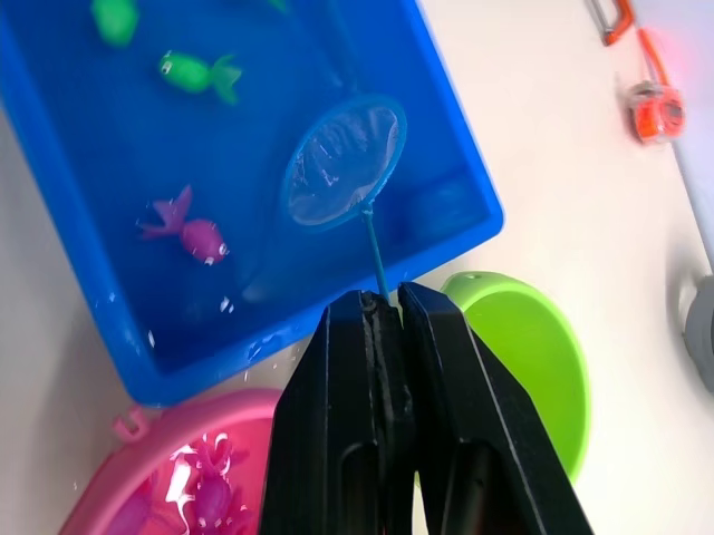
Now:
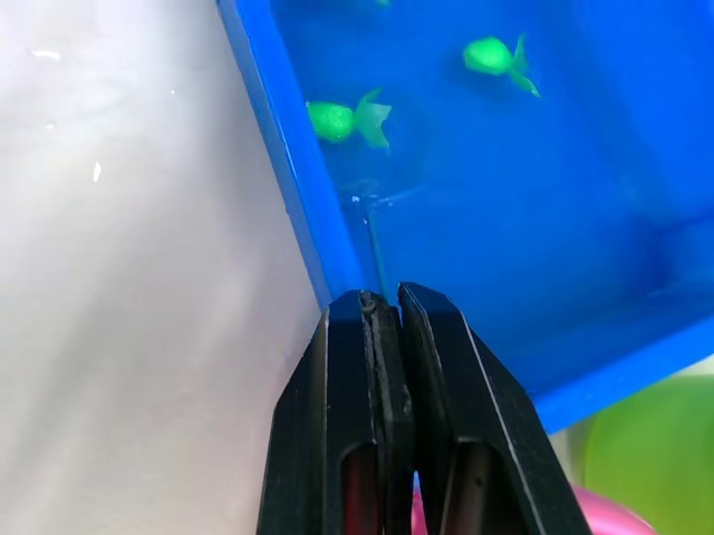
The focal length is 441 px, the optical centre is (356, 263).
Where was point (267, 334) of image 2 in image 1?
[23, 340]
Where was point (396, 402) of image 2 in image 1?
on the gripper
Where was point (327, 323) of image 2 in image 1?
on the gripper
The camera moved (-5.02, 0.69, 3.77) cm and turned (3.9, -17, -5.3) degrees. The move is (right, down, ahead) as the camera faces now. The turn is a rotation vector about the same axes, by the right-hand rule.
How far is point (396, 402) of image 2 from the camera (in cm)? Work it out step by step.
In image 1: it moves with the camera, so can't triangulate
Depth by eye ~ 6.2 cm
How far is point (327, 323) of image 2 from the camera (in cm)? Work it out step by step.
In image 1: it moves with the camera, so can't triangulate
Depth by eye ~ 7.6 cm
